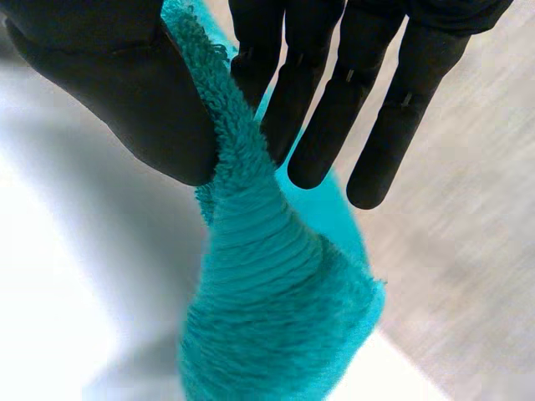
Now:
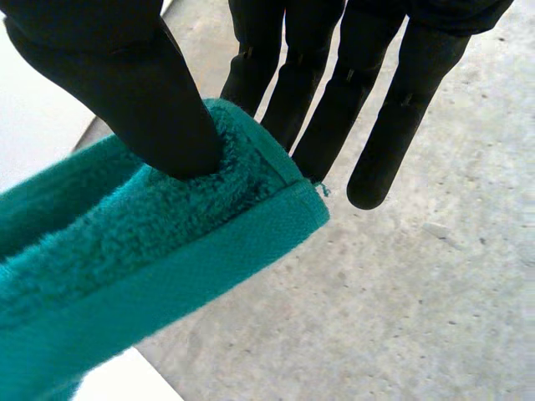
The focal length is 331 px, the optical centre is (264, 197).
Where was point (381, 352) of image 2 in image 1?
[517, 146]
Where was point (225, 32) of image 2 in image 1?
out of view
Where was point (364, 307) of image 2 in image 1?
[502, 90]
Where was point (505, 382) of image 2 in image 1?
out of view
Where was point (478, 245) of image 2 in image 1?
out of view
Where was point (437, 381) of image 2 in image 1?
out of view
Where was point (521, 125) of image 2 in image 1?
out of view
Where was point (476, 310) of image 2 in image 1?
out of view
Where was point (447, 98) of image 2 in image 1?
out of view
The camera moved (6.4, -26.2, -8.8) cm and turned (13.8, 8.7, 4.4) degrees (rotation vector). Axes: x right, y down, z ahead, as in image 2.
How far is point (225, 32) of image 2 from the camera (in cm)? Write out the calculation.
Match in image 1: out of view, so can't triangulate
Depth by eye ≈ 82.8 cm
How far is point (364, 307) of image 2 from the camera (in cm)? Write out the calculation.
Match in image 1: (502, 90)
Lens distortion: small
With the camera's turn undone = (502, 90) rotated by (-13.8, -8.7, -4.4) degrees = (419, 165)
Parallax in y = 165 - 307 = -142 px
Pixels from centre = 165 - 197 = -32 px
Depth = (focal length · move down - pixels from centre · move ahead) / parallax = (331 · (-26.2) - (-32) · (-8.8)) / (-142) = (-8672.2 - 281.6) / (-142) = -8953.8 / (-142) = 63.1 cm
